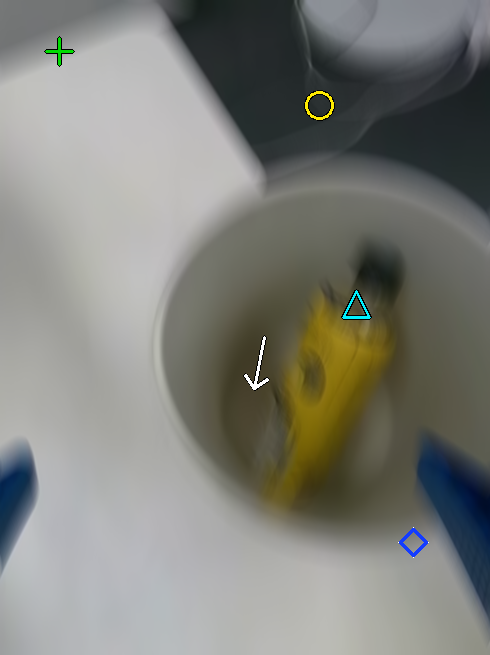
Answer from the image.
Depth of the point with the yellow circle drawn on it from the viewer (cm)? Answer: Depth: 152.4 centimeters.
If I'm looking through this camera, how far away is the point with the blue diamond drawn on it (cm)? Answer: I'd estimate 23.5 centimeters.
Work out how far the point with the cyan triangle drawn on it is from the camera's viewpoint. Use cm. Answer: Roughly 34.8 centimeters.
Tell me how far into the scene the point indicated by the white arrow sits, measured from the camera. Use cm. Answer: About 49.7 centimeters from the camera.
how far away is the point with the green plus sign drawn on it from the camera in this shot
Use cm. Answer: Roughly 65.4 centimeters.
